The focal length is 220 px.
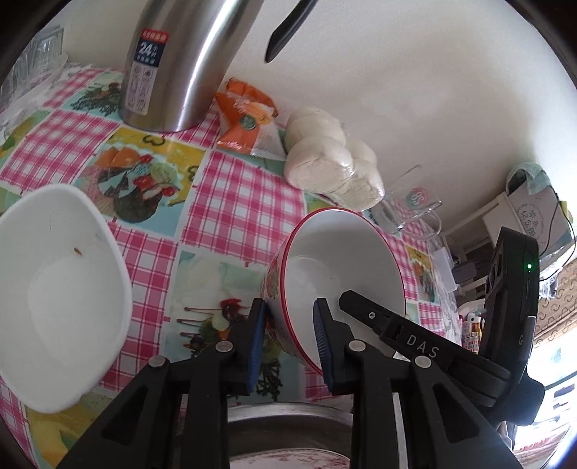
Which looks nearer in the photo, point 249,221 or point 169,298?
point 169,298

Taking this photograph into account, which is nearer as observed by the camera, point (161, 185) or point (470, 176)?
point (161, 185)

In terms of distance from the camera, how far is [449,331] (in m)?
0.388

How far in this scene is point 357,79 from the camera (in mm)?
281

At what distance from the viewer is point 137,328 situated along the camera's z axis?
0.400ft

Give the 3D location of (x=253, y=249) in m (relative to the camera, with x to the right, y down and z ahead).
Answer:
(-0.031, 0.002, 0.203)

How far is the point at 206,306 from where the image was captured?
159mm

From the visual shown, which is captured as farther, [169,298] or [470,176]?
[470,176]

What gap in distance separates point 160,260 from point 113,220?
0.180 feet

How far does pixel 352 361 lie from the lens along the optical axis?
0.071 metres

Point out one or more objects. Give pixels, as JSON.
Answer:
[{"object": "white bowl", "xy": [54, 299]}]

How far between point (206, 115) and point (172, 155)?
3.80 inches

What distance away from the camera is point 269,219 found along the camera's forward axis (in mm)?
227

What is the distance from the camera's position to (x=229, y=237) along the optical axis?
19.4 cm

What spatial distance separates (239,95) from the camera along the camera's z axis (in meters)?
0.237

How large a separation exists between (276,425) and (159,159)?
242 millimetres

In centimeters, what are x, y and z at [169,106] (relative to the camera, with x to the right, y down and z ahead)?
(-12.6, -15.1, 17.6)

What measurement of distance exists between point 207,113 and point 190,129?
50 mm
